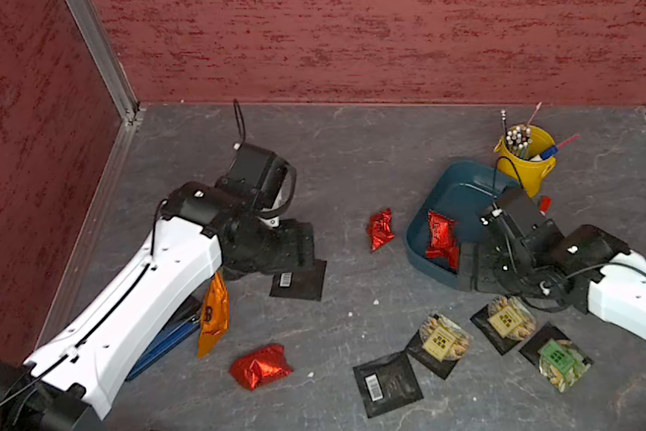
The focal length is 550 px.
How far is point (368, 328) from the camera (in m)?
0.915
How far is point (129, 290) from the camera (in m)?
0.479
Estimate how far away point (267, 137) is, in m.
1.184
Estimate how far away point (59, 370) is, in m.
0.426
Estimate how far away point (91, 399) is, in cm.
41.9
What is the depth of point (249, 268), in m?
0.680
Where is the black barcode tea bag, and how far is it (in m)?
(389, 382), 0.858 m
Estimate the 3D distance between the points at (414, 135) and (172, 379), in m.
0.653
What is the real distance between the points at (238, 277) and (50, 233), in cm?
47.3
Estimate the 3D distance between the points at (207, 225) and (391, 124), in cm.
71.2
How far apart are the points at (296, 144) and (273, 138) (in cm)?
5.3
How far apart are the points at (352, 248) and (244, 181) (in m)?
0.418
